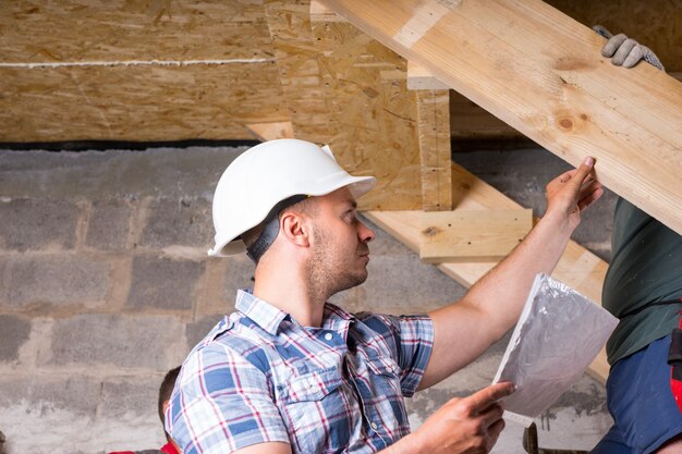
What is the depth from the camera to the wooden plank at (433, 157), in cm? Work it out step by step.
Edges: (432, 89), (436, 210)
Real span across the line of sight: about 38.0 cm
Span in pixels = sqrt((436 - 432)^2 + (210 - 89)^2) = 121 px
Focal length: about 1050 px
Distance = focal length * real span / span in pixels = 1050 * 38.0 / 121 = 329.8 cm
